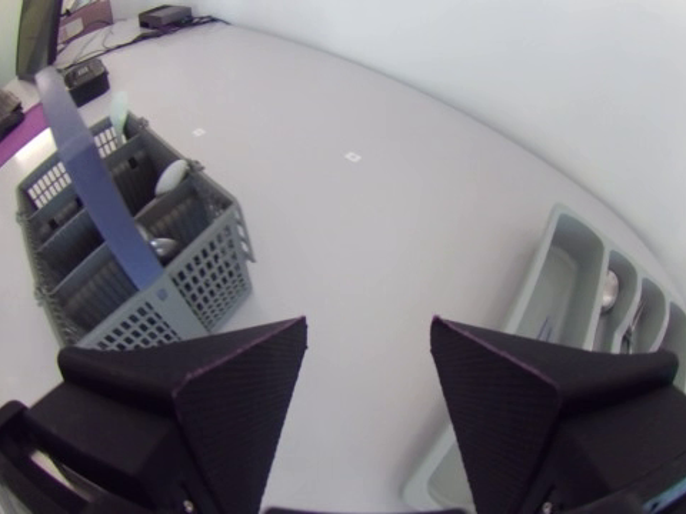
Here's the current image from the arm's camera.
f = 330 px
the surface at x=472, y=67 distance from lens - 0.471 metres
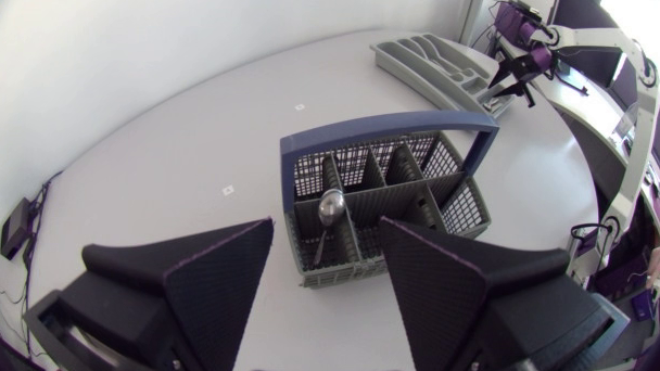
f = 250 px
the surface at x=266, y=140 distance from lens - 0.450 metres
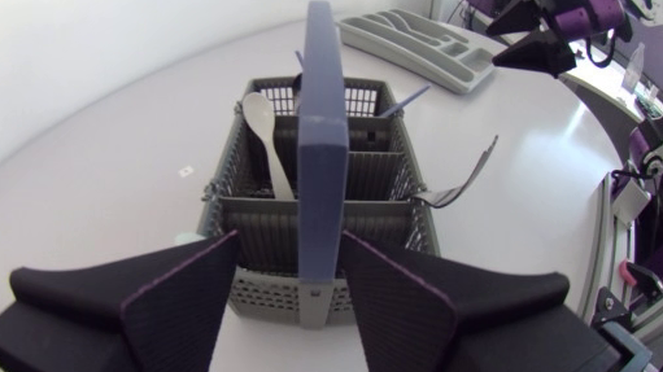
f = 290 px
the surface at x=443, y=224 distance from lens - 0.327 metres
